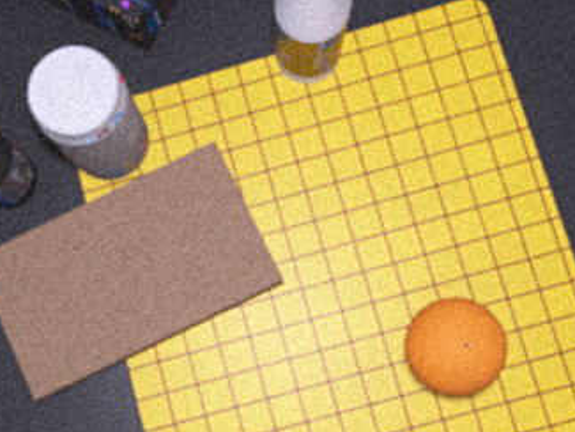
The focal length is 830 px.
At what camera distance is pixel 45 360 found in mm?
641

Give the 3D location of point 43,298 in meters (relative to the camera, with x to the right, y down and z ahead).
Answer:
(-0.197, 0.066, 0.650)

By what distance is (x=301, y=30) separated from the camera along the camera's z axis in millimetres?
614

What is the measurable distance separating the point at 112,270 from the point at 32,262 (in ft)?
0.217

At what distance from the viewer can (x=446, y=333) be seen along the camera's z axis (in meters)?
0.616

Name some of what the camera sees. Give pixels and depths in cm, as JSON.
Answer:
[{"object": "box", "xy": [128, 271], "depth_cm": 65.5}]

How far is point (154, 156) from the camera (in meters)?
0.707

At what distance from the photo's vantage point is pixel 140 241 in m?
0.660

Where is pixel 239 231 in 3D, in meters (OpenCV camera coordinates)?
(-0.039, 0.012, 0.662)

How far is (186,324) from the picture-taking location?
25.52 inches

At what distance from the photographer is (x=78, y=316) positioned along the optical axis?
64.8 centimetres

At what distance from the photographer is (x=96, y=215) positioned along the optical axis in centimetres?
66.3
